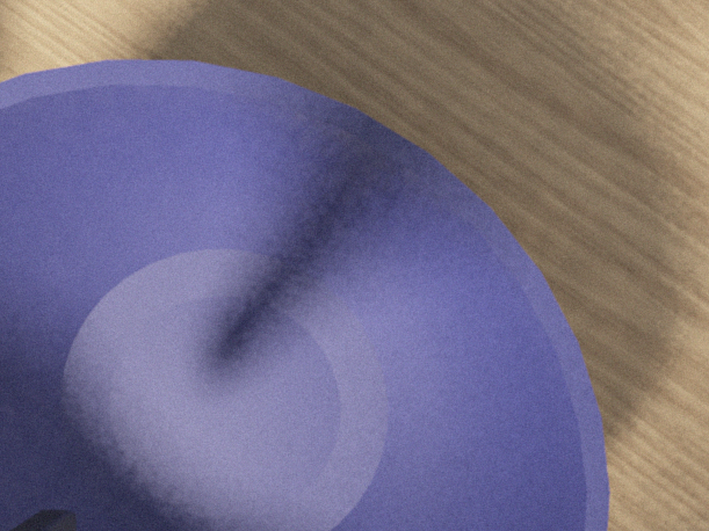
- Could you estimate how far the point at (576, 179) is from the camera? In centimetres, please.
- 12.6 centimetres
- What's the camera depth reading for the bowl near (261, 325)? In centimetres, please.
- 12.5 centimetres
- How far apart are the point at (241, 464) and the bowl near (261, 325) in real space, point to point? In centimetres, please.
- 2.9 centimetres
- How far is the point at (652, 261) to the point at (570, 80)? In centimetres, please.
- 3.9 centimetres
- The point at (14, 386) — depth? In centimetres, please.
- 12.1 centimetres
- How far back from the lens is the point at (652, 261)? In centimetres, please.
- 12.7 centimetres
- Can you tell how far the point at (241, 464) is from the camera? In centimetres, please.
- 12.9 centimetres
